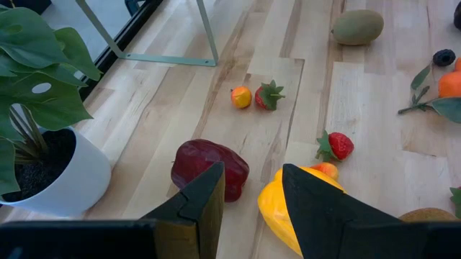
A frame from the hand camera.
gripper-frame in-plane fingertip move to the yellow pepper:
2 centimeters to the right, 7 centimeters down
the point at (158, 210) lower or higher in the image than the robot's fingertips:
lower
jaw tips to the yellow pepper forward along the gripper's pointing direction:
8 centimeters
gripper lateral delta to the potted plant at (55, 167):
20 centimeters to the left
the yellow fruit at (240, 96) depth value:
33 centimeters
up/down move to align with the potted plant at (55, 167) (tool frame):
7 centimeters down
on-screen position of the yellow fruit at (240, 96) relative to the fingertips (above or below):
above
